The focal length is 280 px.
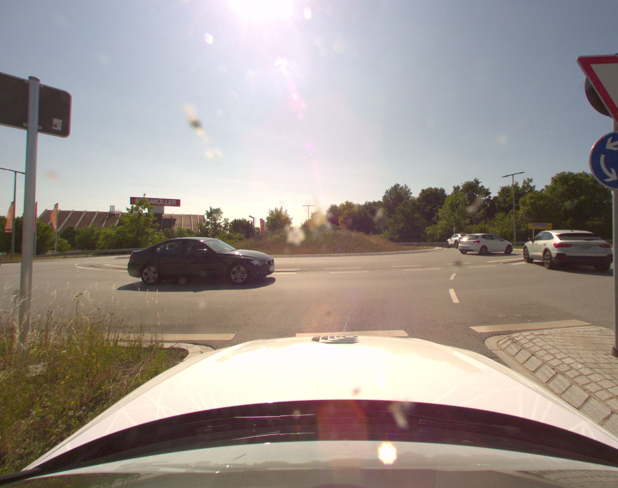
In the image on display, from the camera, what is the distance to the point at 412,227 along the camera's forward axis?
2063 inches

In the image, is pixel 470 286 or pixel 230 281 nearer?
pixel 470 286

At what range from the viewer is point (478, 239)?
1758 centimetres

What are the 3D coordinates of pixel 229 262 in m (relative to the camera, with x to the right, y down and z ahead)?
(-2.35, 0.54, 8.79)

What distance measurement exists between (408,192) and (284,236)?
55.0 meters

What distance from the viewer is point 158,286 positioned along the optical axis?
8.95 metres

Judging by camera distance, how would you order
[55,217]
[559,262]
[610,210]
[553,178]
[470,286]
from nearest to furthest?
[470,286] → [559,262] → [55,217] → [610,210] → [553,178]

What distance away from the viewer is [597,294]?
5939 millimetres

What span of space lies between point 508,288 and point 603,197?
203ft

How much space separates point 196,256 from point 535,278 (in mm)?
10431

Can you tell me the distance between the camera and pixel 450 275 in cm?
926

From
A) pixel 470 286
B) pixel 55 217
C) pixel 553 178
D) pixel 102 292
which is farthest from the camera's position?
pixel 553 178

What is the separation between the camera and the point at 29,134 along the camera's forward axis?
2991 millimetres

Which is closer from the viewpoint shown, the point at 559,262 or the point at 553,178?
the point at 559,262

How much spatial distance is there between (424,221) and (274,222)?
40177 mm

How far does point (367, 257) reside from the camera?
16.9m

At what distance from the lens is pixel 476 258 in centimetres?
1485

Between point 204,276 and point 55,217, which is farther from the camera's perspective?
point 55,217

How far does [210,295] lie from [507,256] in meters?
16.6

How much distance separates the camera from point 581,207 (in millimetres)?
45920

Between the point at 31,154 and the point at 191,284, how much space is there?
6.22 m

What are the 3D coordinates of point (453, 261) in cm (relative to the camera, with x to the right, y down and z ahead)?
(735, 86, 1384)

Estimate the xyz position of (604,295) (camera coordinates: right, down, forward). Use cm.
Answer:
(657, 113, 584)
